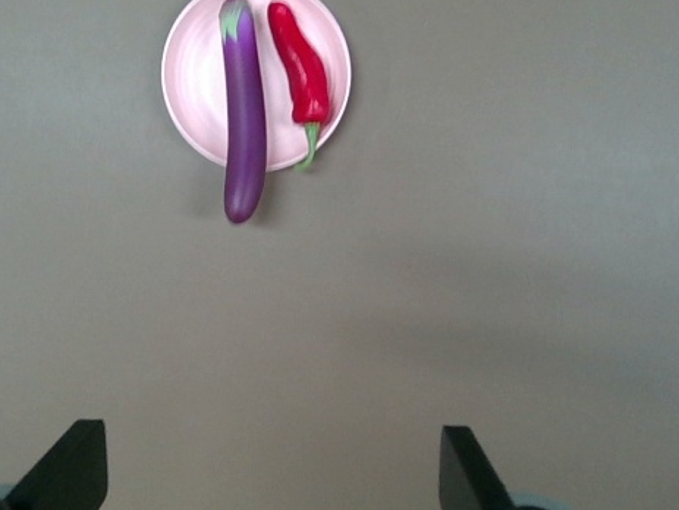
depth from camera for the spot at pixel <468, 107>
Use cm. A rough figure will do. approx. 63 centimetres
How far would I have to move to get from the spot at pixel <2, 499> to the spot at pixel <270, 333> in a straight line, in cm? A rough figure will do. approx. 55 centimetres
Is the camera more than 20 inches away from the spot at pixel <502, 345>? yes
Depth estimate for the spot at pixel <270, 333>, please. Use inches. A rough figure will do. approx. 26 inches
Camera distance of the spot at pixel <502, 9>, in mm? approx. 618 millimetres
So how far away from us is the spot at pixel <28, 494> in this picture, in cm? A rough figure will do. approx. 11 centimetres
